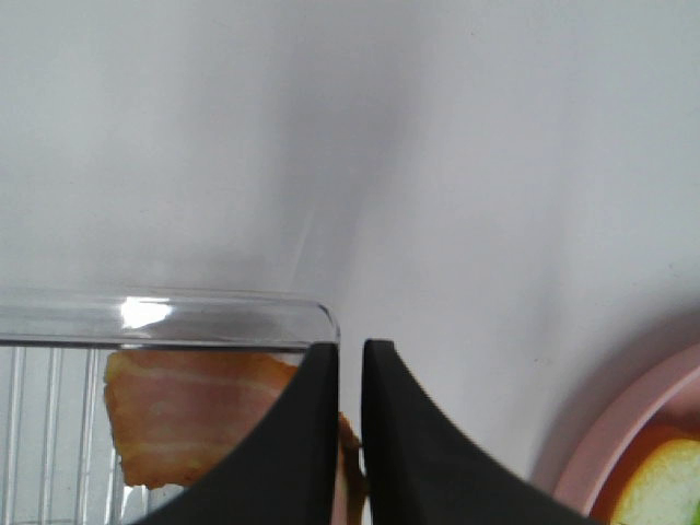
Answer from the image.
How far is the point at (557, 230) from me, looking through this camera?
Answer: 0.211 m
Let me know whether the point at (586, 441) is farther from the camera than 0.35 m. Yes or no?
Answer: No
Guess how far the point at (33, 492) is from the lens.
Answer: 0.176 m
